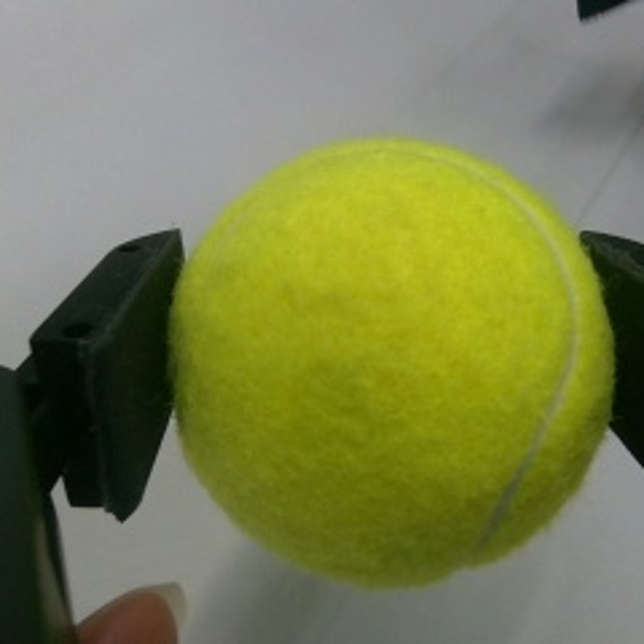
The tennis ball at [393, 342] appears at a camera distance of 7.8 centimetres.
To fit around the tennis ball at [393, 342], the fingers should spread 6.8 centimetres.
